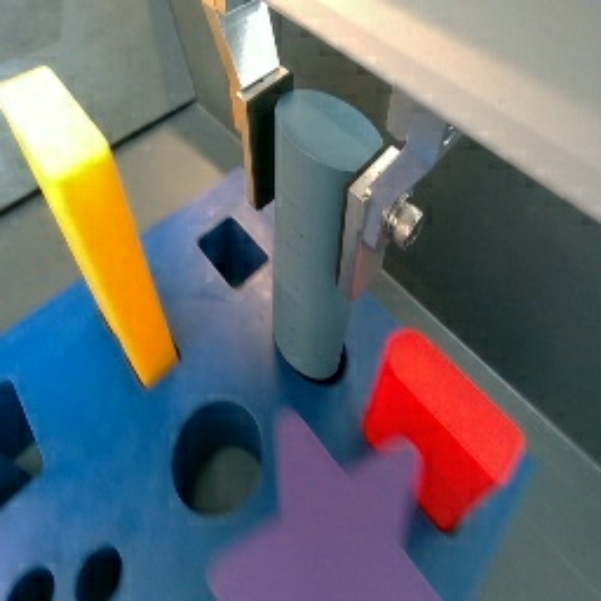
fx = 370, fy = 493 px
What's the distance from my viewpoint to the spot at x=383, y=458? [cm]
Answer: 7.4
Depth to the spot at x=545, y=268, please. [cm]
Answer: 21.6
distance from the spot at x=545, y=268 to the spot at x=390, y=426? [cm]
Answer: 13.5
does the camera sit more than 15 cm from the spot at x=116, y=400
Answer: Yep.
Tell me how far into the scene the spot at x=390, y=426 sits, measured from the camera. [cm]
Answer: 15.6
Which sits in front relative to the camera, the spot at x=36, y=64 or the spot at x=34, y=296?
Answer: spot at x=34, y=296
